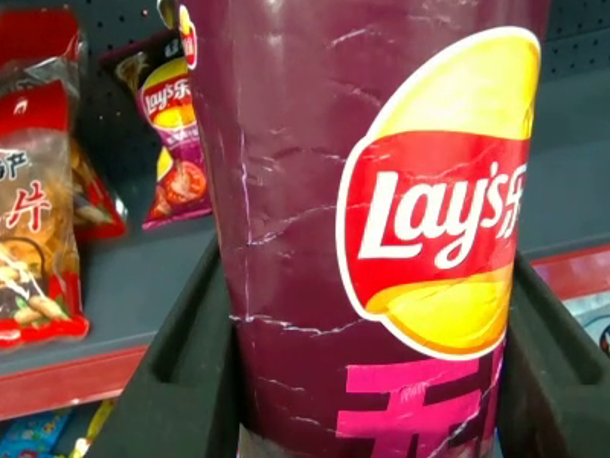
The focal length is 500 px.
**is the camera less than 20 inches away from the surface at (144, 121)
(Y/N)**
N.

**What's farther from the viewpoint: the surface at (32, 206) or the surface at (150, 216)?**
The surface at (150, 216).

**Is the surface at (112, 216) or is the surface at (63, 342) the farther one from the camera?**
The surface at (112, 216).

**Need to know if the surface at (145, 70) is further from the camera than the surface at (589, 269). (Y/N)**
Y.

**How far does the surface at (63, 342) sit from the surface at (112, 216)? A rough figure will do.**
7 inches.

